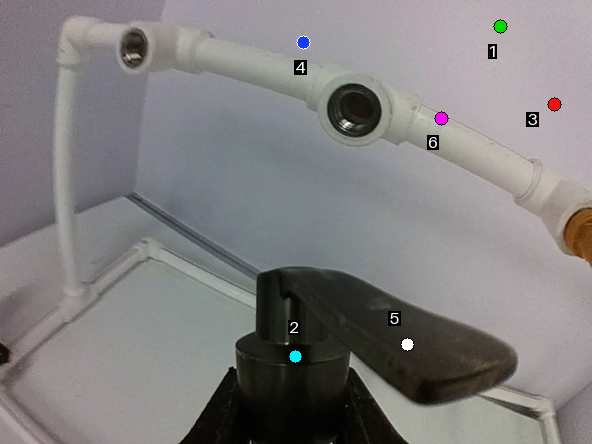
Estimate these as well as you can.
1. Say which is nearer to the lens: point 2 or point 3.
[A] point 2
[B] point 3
A
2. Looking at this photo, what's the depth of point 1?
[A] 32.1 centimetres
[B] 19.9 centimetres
A
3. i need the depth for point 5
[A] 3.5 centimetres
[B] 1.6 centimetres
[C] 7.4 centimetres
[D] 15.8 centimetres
A
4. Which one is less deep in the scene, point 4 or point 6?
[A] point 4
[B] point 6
B
